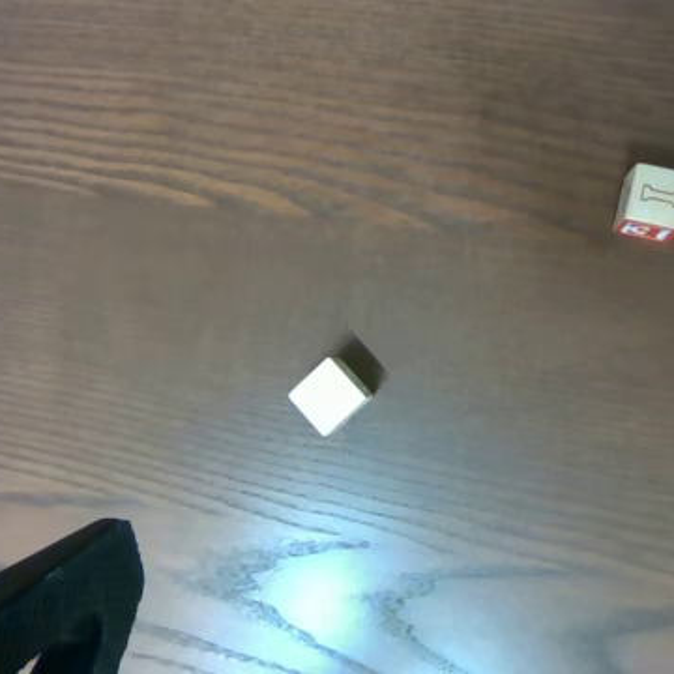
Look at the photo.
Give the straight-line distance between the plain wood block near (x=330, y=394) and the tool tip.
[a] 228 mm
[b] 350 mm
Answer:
[a]
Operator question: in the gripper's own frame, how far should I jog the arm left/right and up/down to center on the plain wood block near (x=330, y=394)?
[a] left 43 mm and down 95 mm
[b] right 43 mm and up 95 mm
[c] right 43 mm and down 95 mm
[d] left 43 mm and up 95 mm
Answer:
[a]
